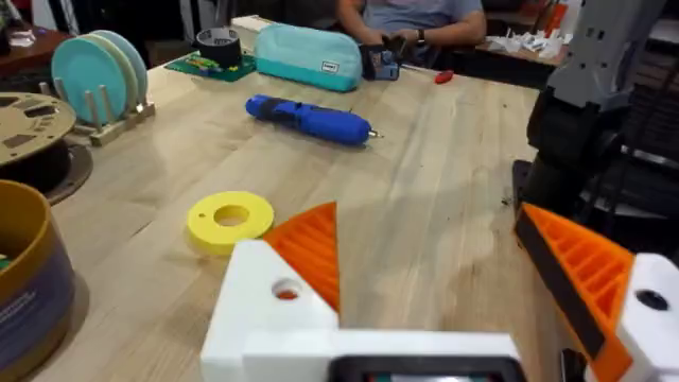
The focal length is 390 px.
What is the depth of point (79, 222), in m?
0.406
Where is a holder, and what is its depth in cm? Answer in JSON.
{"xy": [102, 133], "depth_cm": 53.1}
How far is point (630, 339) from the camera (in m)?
0.131
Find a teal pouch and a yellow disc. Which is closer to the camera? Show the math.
Teal pouch: at (310, 56), depth: about 76.2 cm
Yellow disc: at (229, 219), depth: about 42.7 cm
Comparison: 42.7 < 76.2
Answer: yellow disc
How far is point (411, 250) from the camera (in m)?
0.415
